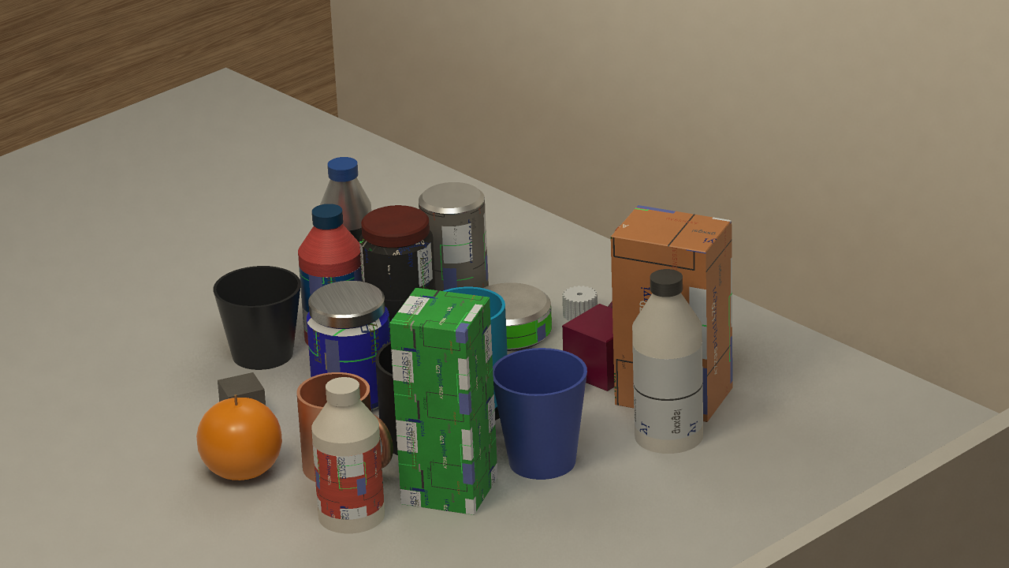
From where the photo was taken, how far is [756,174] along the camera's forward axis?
11.433 ft

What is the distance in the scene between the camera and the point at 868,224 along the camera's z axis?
3383 mm

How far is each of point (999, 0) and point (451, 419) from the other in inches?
27.07

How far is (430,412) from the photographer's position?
2.923 meters

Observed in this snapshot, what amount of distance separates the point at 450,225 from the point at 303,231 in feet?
0.921

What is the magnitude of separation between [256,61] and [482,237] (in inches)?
98.23

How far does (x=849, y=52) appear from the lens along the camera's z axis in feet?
10.874

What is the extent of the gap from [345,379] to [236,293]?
0.354 meters

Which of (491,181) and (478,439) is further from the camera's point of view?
(491,181)

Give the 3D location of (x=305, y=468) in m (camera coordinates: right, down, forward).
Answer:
(-0.184, 0.170, 3.028)

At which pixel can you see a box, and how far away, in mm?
(444, 400), 2912 mm

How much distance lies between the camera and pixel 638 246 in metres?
3.032

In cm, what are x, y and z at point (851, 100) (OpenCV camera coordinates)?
(35.4, -18.7, 333.7)

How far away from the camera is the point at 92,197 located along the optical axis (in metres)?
3.560

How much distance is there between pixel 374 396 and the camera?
10.236ft

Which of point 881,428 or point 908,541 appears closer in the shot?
point 908,541

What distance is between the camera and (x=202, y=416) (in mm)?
3137

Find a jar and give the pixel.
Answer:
(348,330)

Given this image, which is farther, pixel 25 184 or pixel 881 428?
pixel 25 184
